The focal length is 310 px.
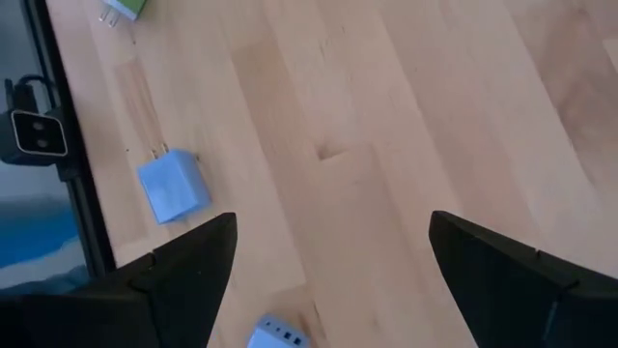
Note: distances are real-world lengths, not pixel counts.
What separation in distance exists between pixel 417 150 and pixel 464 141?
0.124ft

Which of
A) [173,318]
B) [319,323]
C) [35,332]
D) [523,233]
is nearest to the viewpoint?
[35,332]

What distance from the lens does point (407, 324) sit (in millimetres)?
258

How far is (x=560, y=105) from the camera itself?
0.243 m

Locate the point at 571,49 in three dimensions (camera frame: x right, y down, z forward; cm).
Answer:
(20.6, -9.5, 24.3)

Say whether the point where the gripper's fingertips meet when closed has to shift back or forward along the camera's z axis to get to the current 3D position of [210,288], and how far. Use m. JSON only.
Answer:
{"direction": "back", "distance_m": 0.024}

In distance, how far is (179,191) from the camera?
10.87 inches

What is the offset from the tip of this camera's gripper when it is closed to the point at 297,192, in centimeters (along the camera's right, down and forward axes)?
(-1.9, 0.0, 17.4)

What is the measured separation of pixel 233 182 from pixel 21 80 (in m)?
0.252

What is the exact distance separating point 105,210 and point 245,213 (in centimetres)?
15.6

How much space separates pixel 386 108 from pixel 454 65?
0.214ft

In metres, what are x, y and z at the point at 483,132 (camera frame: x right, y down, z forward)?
(0.143, -0.032, 0.253)

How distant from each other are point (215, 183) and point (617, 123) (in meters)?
0.331

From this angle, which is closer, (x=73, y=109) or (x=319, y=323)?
(x=319, y=323)

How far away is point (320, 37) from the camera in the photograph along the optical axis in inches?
11.23

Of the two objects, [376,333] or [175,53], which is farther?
[175,53]

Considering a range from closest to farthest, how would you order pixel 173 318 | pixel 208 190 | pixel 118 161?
pixel 173 318, pixel 208 190, pixel 118 161

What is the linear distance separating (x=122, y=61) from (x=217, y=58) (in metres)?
0.111

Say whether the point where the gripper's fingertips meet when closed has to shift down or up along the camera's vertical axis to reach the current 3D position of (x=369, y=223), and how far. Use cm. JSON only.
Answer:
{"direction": "down", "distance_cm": 2.6}

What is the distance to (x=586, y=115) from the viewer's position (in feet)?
0.783

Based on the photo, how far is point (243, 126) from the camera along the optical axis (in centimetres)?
29.6

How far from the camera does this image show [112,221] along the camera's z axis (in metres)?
0.322

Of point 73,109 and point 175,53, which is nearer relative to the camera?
point 175,53

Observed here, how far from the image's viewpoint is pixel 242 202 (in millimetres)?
293

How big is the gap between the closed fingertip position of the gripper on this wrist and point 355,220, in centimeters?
16.6

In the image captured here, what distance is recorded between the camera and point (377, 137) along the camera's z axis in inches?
10.65

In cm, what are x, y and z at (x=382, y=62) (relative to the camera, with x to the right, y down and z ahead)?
(6.6, -9.5, 27.3)
